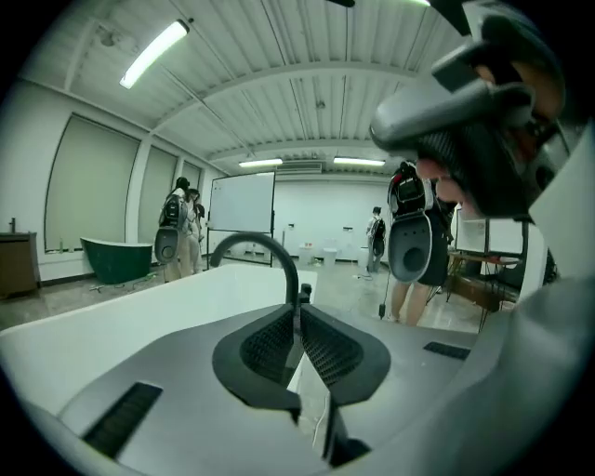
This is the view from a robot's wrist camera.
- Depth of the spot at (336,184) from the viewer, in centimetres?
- 527.6 cm
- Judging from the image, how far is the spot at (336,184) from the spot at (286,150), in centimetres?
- 238.5 cm
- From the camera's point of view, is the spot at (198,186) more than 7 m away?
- no
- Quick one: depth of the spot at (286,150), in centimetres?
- 387.4 cm
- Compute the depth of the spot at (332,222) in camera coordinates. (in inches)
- 208.3 in
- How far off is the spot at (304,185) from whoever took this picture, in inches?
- 213.4 in
